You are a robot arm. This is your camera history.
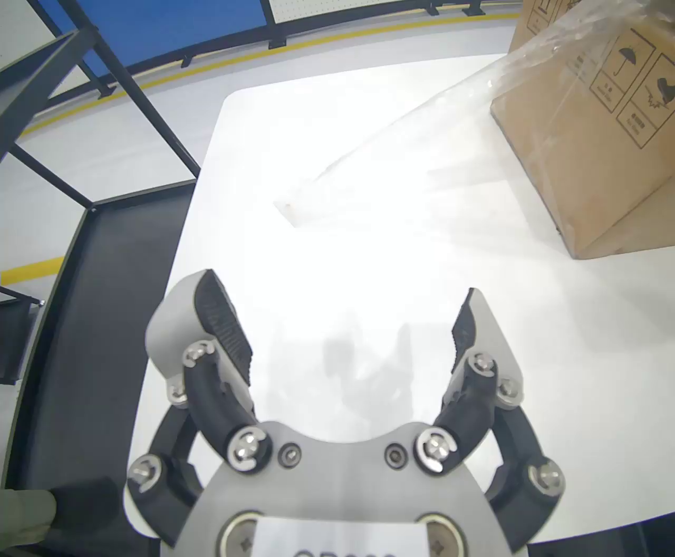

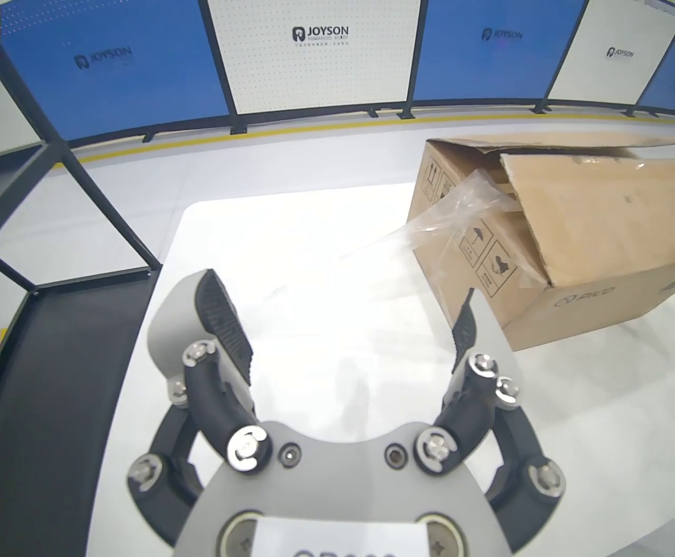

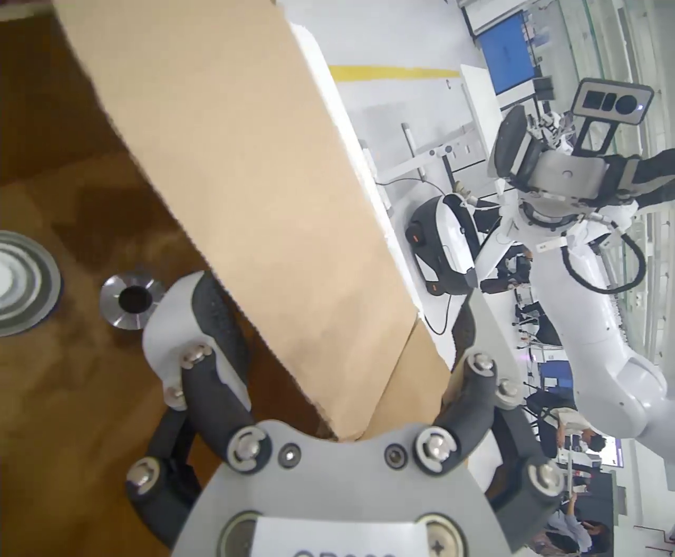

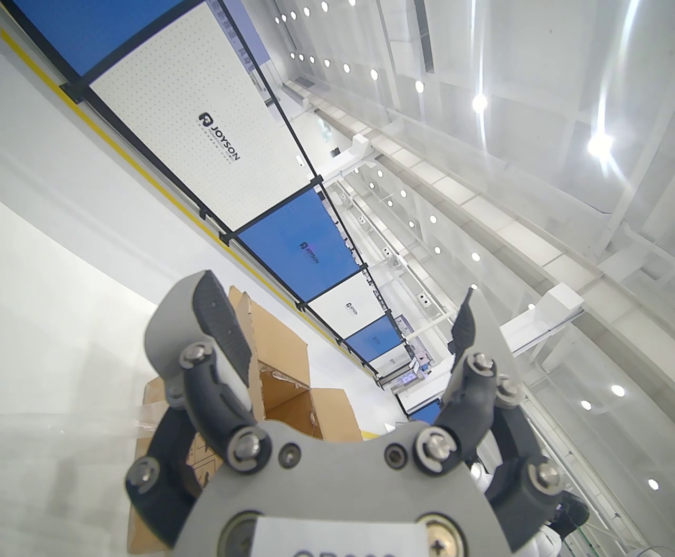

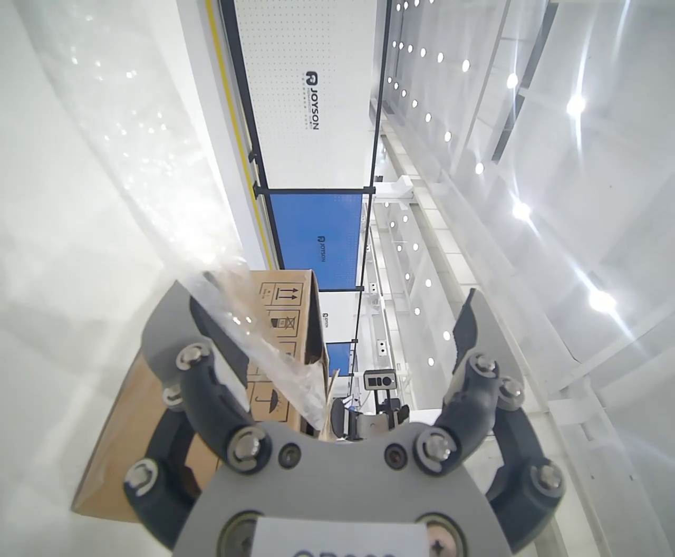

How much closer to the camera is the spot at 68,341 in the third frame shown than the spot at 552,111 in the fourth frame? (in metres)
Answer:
5.565
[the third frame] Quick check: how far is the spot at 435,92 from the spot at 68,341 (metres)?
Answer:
3.500
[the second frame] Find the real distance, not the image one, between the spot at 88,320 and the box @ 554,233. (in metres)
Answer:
0.875
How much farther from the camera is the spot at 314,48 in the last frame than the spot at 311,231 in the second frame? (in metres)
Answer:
1.252
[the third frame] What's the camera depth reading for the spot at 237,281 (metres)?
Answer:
0.095
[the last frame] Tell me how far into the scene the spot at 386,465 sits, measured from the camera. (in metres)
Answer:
0.061
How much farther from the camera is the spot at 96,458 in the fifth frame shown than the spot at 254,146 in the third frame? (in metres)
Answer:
0.069
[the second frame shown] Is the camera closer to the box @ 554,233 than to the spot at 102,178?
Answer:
yes
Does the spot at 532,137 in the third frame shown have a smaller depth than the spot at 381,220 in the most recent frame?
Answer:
yes
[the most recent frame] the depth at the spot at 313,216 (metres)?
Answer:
2.701
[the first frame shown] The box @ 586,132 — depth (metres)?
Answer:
0.187
